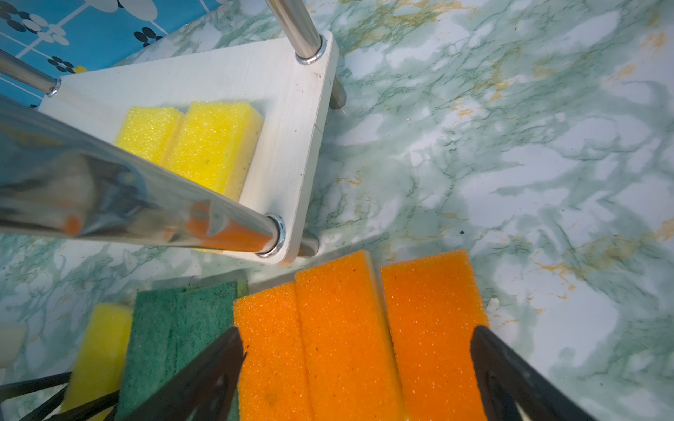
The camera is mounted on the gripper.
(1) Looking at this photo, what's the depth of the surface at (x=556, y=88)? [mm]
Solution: Roughly 203 millimeters.
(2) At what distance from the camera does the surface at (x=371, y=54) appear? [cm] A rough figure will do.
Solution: Roughly 27 centimeters.
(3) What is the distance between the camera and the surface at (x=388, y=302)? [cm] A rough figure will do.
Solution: It's about 18 centimeters away.
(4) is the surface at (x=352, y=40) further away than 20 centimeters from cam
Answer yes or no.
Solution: yes
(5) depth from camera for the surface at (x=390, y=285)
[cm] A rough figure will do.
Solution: Somewhere near 18 centimeters.
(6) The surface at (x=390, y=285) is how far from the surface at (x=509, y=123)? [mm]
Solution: It comes to 168 millimeters.
